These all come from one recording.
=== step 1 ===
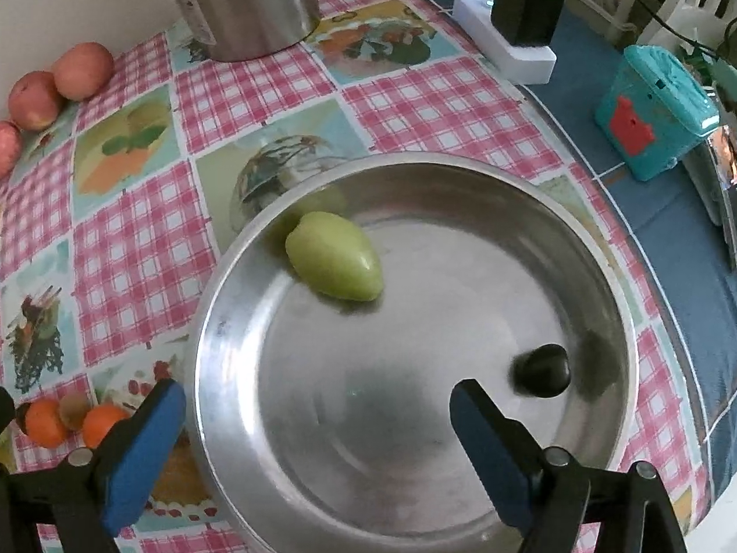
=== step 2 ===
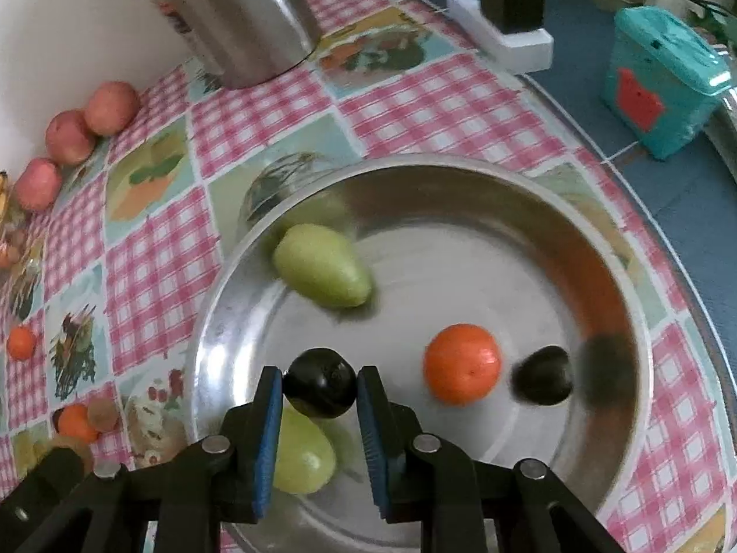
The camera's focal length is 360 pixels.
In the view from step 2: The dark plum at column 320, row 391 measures 25 mm across.
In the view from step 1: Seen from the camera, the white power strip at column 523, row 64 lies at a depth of 196 mm.
